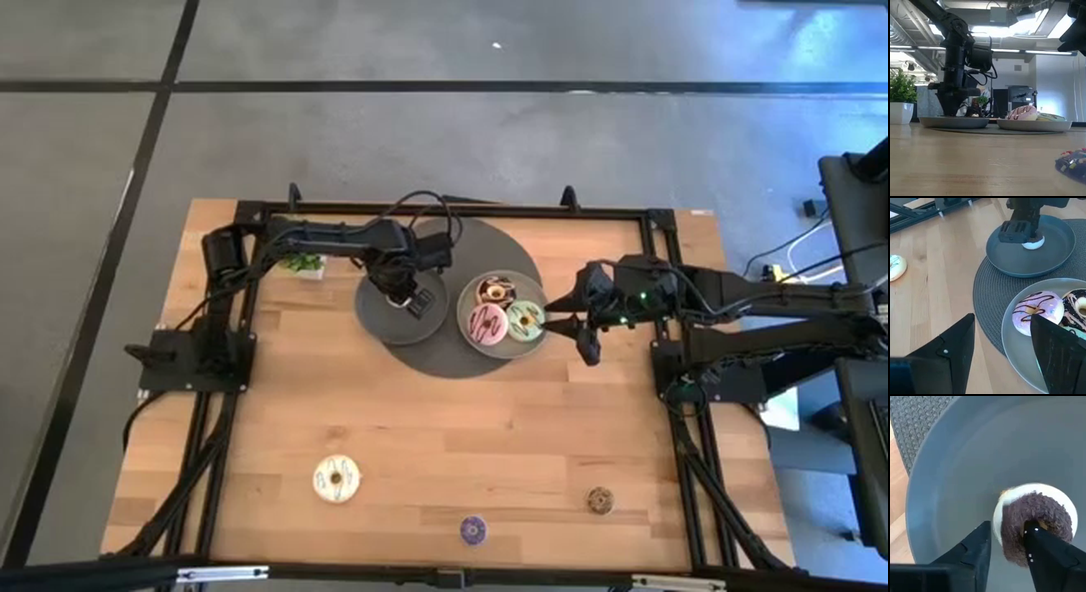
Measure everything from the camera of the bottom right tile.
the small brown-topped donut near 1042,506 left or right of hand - Right
